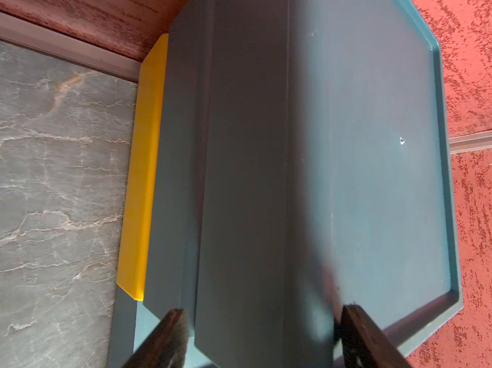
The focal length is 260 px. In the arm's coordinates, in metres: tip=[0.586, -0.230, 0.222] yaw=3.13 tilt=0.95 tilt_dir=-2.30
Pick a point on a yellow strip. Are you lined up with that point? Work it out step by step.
Yellow strip: pixel (145, 140)
Where the gripper would land if it went straight down: (264, 319)
Offset right in the image ≈ -0.001 m
Offset up in the image ≈ 0.098 m
Image right, in the arm's axes = (cos(yaw), sin(yaw)) = (cos(3.13), sin(3.13)) = (-1.000, 0.012)
Image up, in the arm's axes = (-sin(yaw), cos(yaw)) = (-0.012, -1.000)
Move = offset right × image right + offset up × image up = -0.001 × (-1.000, 0.012) + 0.098 × (-0.012, -1.000) = (0.000, -0.098) m
Target = tip + move = (0.586, -0.230) + (0.000, -0.098) = (0.586, -0.328) m
Length of the move = √(0.000² + (-0.098)²) = 0.098 m
Lined up (within 0.02 m)? 0.098 ≥ 0.02, so no
